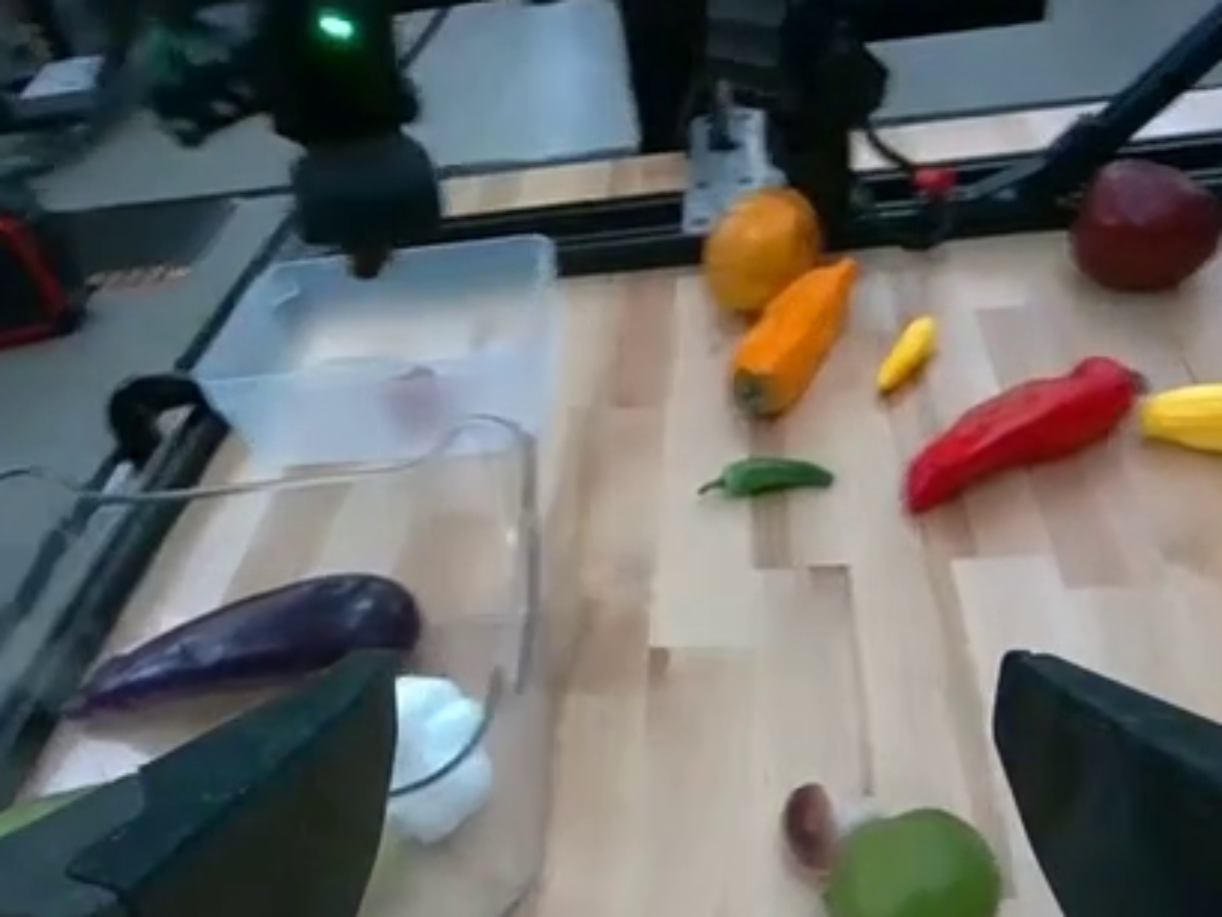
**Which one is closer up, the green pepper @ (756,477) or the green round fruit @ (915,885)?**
the green round fruit

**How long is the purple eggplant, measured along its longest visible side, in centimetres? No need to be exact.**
15 cm

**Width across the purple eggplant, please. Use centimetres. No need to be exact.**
4 cm

